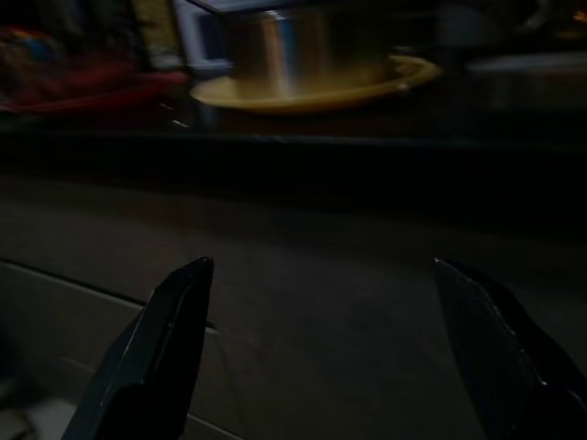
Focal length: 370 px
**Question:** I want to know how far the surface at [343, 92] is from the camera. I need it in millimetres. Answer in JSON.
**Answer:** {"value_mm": 271}

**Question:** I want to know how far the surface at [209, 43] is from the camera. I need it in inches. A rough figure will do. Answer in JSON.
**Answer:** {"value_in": 26}

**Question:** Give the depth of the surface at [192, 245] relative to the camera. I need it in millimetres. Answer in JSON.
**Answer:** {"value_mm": 386}

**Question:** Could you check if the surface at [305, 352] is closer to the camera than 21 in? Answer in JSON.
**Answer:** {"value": true}

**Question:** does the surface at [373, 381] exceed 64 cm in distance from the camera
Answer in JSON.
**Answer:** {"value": false}

